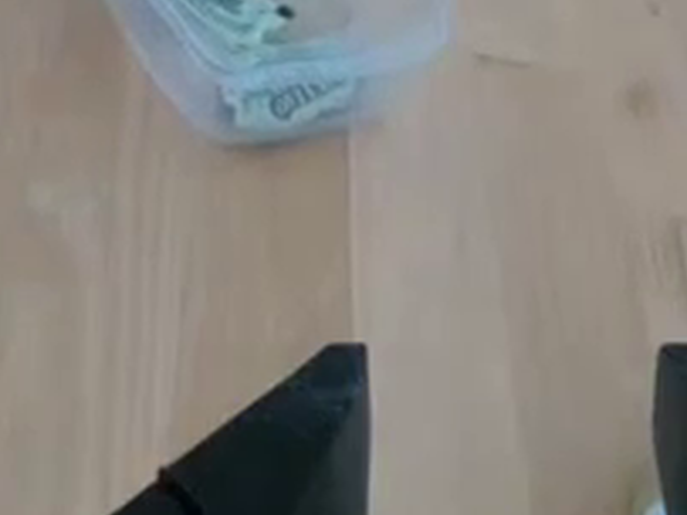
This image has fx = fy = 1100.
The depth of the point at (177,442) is 10.7 in.
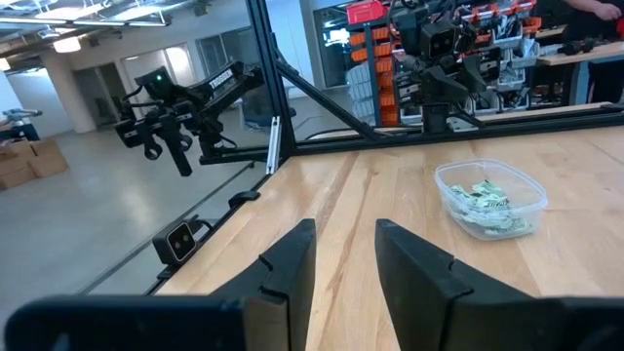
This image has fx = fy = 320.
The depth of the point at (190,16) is 169.0 in.
